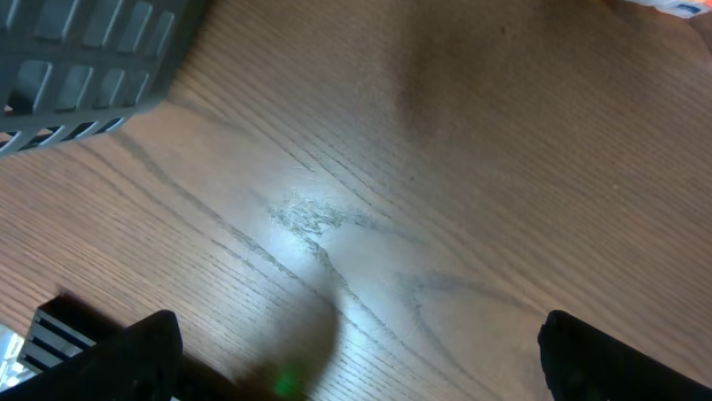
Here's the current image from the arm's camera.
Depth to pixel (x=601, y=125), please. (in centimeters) It's 23 cm away.
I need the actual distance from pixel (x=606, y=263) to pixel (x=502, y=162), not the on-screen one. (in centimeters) Straight line: 10 cm.
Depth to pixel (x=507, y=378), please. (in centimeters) Roughly 28 cm from the viewpoint.
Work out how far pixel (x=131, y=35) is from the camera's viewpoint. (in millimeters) About 180 mm from the camera.
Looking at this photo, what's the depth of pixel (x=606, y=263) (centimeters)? 25 cm, roughly.
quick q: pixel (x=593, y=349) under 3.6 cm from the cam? No.
